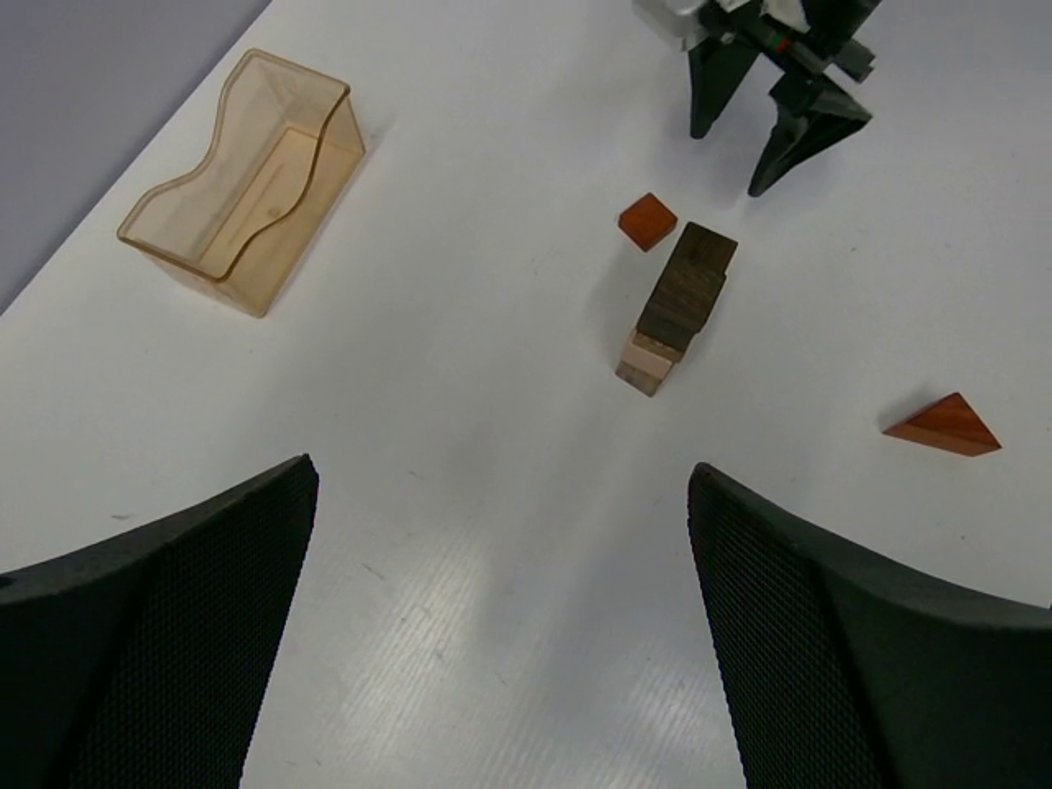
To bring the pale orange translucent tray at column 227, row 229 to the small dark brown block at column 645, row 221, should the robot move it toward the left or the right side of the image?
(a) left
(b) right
b
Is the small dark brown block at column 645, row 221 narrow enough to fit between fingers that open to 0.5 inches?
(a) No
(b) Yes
a
